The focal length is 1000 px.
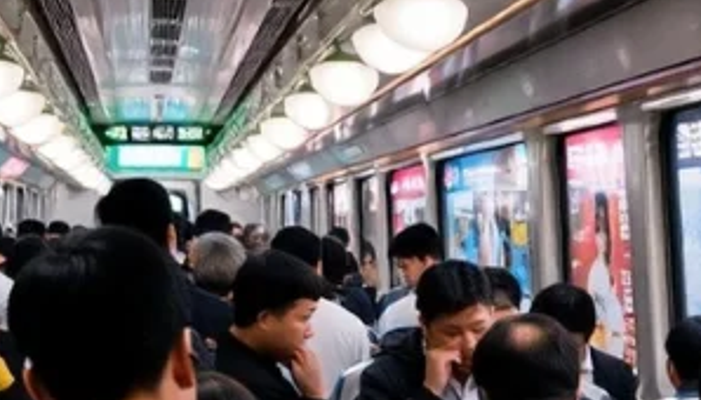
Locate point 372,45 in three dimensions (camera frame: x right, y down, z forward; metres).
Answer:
(0.10, -0.78, 5.08)

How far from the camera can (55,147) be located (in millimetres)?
11308

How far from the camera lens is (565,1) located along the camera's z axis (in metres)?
5.02

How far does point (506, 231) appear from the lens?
739 cm

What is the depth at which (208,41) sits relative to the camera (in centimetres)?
800

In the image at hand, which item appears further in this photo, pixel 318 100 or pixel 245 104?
pixel 245 104

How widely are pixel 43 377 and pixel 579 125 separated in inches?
200

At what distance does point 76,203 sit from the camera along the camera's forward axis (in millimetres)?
21305

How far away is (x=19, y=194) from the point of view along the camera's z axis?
1613cm

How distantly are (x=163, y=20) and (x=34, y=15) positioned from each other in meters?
0.97

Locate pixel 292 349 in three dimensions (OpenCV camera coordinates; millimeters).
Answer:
(-190, 479, 3219)

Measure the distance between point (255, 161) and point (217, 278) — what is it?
8.25 m

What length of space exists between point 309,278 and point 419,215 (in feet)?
21.5

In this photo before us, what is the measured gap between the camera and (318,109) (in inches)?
309

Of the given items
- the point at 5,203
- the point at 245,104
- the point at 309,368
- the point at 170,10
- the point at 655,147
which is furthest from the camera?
the point at 5,203

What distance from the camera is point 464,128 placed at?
7501 mm

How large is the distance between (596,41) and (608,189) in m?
1.00

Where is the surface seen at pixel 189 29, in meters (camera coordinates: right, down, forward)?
(-1.23, -1.29, 7.48)

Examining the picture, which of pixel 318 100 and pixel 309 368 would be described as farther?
pixel 318 100

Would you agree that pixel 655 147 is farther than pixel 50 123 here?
No

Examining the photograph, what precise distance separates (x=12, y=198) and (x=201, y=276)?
1141cm

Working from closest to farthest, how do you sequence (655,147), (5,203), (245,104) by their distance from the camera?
(655,147) → (245,104) → (5,203)

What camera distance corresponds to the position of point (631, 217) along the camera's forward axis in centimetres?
538
